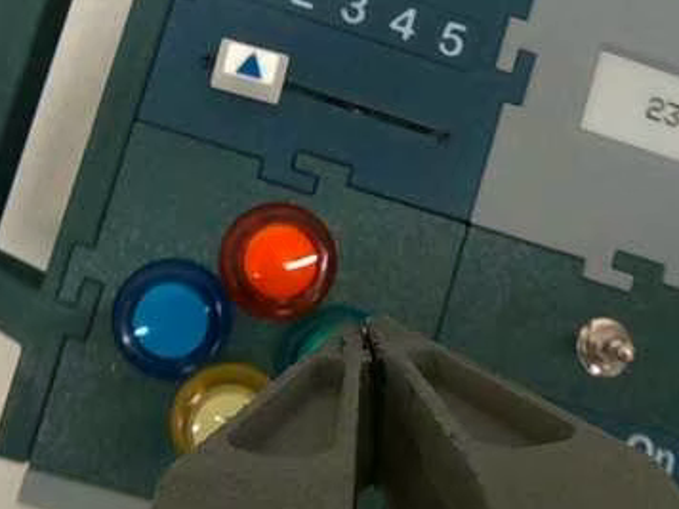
[INFO] the point at (132, 279) vs the point at (475, 469) nearer camera: The point at (475, 469).
[INFO] the point at (128, 342) depth from viewpoint: 0.220 metres.
[INFO] measured depth of the point at (260, 273): 0.223 metres.
[INFO] sensor-to-point at (180, 361) distance: 0.223 metres.
[INFO] lens-to-point at (8, 168) distance: 0.233 metres.
[INFO] camera range to the point at (336, 180): 0.235 metres.
